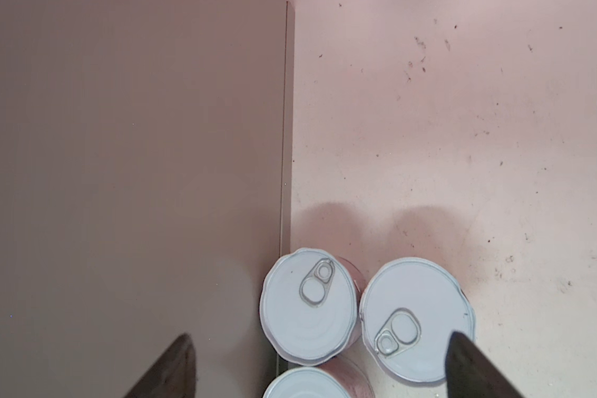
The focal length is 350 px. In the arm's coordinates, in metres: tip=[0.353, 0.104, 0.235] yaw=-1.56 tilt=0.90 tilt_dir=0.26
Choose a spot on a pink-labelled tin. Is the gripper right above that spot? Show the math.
Pink-labelled tin: at (308, 309)
Spot straight below the gripper: (382, 327)
Gap right in the picture ≈ -0.053 m
Gap up in the picture ≈ 0.011 m
Picture right, in the arm's axes = (cos(yaw), sin(yaw)) = (cos(-1.56), sin(-1.56)) = (0.011, -1.000)
Picture up, in the arm's axes = (-sin(yaw), cos(yaw)) = (1.000, 0.011)
Move = gap right × picture right + gap up × picture up = -0.053 × (0.011, -1.000) + 0.011 × (1.000, 0.011) = (0.010, 0.053) m
Goal = tip + move = (0.353, 0.104) + (0.010, 0.053) = (0.363, 0.157) m
Distance to move = √(0.010² + 0.053²) = 0.054 m
Lined up (within 0.02 m)? 0.054 ≥ 0.02, so no
